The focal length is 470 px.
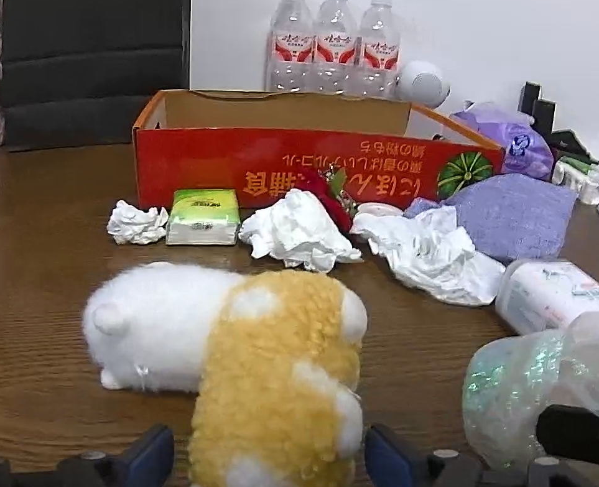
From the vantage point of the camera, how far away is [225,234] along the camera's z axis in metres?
0.314

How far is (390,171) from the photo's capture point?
0.388 meters

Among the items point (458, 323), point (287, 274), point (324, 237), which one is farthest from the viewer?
point (324, 237)

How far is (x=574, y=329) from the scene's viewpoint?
0.200 metres

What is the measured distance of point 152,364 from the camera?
16.4 centimetres

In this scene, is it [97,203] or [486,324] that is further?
[97,203]

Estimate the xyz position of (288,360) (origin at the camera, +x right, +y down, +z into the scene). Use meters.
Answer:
(-0.003, 0.035, 0.137)

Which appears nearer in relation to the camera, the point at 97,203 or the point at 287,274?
the point at 287,274

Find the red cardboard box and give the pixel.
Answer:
[316,163]

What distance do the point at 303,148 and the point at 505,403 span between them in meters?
0.261

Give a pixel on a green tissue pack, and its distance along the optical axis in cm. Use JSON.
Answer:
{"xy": [204, 216], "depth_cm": 31.7}

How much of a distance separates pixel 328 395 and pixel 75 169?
0.444 m

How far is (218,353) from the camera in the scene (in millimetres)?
144

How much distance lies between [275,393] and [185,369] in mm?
54

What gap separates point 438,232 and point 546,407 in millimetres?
167

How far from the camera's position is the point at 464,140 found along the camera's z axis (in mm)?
468

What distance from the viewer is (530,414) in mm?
143

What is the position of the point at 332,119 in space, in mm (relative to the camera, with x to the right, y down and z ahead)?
(43, -159, 581)

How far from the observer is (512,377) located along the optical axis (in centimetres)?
15.3
